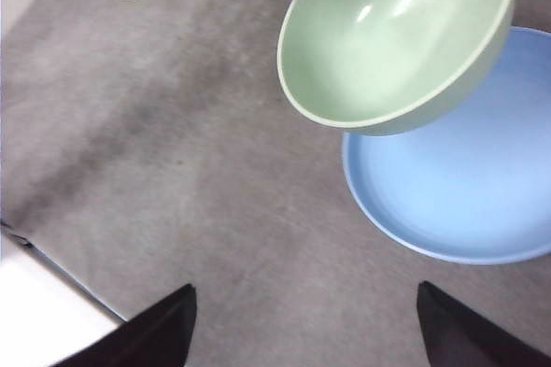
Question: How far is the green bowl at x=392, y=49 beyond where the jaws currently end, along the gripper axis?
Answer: 19.4 cm

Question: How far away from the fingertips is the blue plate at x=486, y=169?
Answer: 25.0 cm

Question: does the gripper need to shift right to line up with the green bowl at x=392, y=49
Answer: Yes

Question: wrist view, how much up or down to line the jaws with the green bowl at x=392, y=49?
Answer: 6.2 cm up

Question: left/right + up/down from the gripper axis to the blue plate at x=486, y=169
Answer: 13.8 cm right / 2.7 cm down

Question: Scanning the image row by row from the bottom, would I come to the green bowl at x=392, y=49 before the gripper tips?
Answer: No

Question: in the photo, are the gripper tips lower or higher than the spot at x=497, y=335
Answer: Higher

